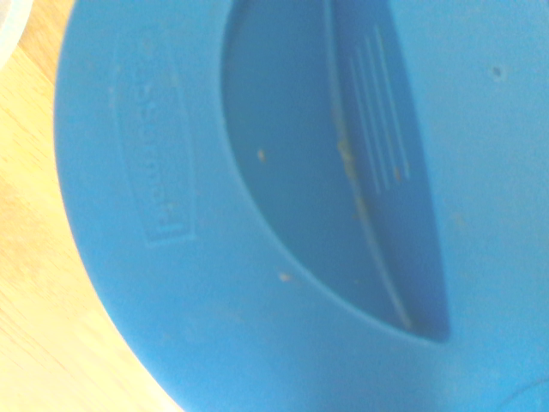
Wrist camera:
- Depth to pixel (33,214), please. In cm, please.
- 32.7 cm
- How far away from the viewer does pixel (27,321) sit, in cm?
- 34.6 cm
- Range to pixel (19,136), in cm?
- 31.2 cm
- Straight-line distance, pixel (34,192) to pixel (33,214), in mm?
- 14 mm
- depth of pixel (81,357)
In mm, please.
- 359 mm
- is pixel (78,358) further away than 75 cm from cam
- no
